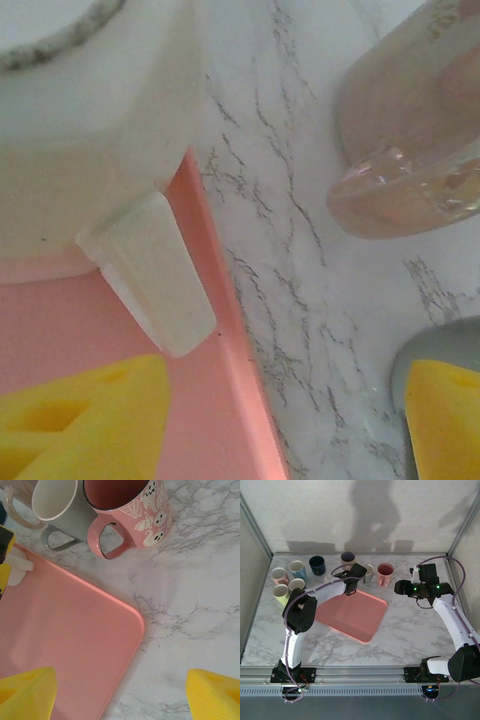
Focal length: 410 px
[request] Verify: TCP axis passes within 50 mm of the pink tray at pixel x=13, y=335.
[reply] Nope
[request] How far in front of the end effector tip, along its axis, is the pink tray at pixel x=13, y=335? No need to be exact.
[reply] 32 mm
